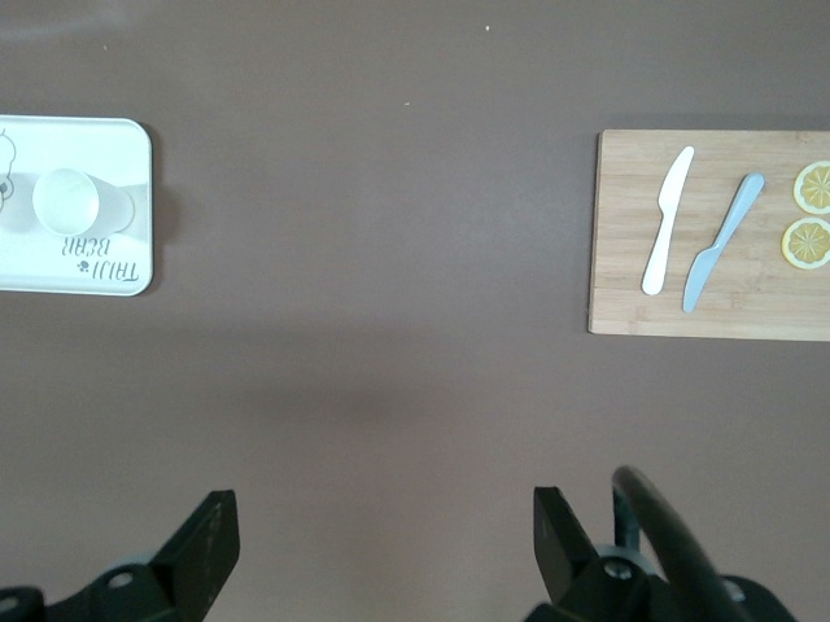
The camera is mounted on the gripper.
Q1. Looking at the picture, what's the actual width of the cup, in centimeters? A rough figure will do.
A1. 7 cm

